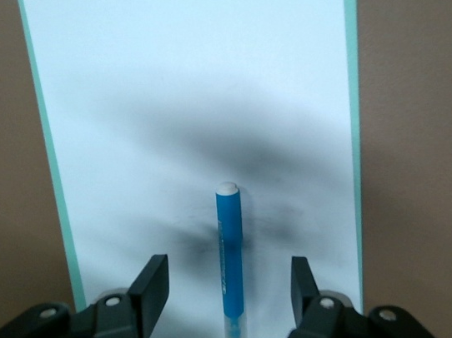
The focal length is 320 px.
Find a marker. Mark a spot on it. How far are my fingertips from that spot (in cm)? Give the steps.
Where the fingertips would meet: at (231, 272), depth ~ 16.4 cm
Marker: at (228, 246), depth ~ 21.9 cm
Forward = object depth - fingertip depth = 21.9 - 16.4 = 5.5 cm
Right of the fingertips ~ -0.6 cm
Down from the fingertips ~ 0.2 cm
Straight-line distance = sqrt(forward**2 + right**2 + down**2) = sqrt(5.5**2 + (-0.6)**2 + 0.2**2) = 5.5 cm
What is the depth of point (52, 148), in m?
0.230
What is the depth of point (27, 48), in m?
0.219
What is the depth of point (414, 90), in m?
0.213
